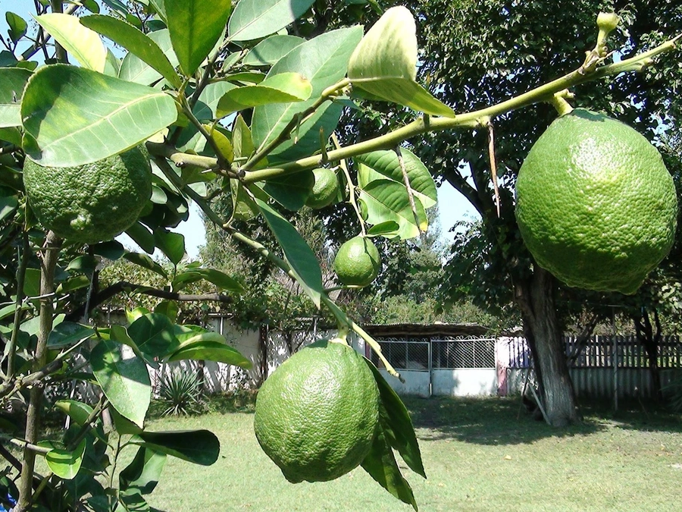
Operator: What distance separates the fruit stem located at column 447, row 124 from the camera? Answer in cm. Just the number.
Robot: 49.6
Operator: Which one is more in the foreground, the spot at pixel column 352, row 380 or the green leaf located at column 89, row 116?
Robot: green leaf located at column 89, row 116
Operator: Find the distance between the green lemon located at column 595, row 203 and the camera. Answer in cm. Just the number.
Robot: 53.0
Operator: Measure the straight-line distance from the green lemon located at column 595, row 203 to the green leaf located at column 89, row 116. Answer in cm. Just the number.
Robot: 27.8
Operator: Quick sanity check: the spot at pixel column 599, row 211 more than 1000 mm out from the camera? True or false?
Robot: false
